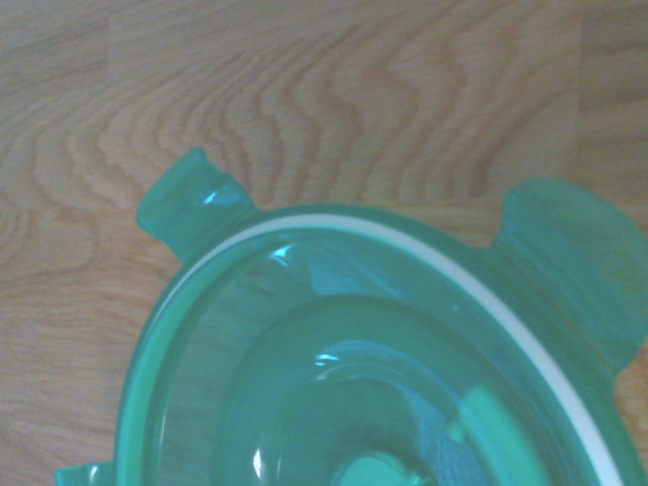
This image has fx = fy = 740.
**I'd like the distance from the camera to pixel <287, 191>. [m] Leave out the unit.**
0.221

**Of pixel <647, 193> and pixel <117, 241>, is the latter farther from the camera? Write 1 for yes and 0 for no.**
1

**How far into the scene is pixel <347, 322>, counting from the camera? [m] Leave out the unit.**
0.193

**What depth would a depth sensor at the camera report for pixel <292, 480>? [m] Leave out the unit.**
0.209

